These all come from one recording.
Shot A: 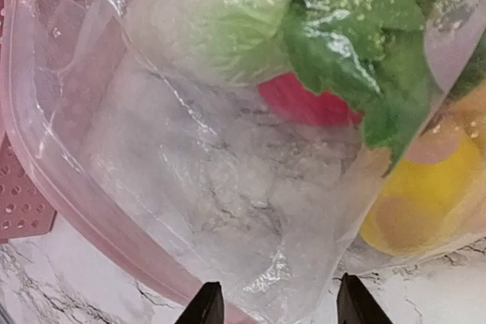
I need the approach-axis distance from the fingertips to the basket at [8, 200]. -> 0.073 m
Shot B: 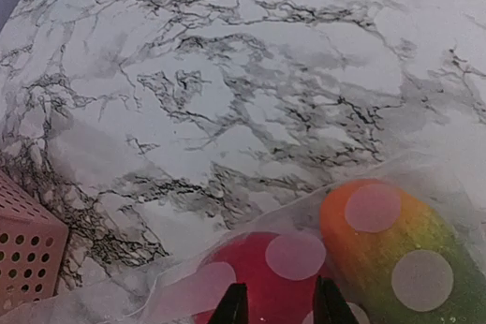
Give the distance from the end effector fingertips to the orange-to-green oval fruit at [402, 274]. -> 0.054 m
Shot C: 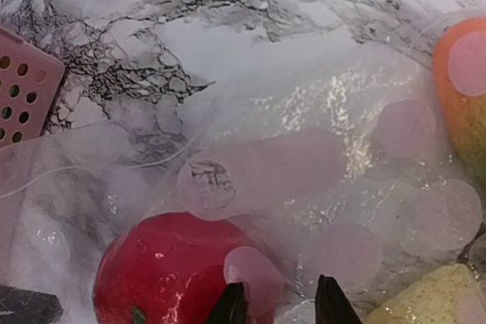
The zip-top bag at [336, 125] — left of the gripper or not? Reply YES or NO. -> NO
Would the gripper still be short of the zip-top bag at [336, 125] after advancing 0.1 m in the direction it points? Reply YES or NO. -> NO
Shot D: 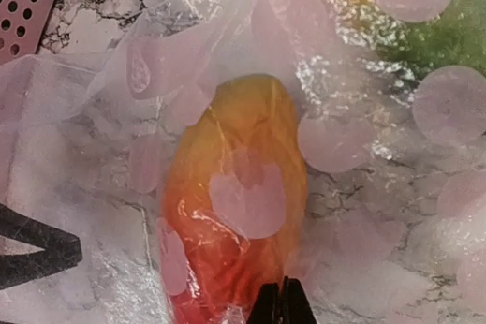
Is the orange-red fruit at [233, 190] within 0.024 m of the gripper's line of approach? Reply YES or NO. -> NO
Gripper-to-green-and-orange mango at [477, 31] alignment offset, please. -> right 0.058 m; up 0.079 m
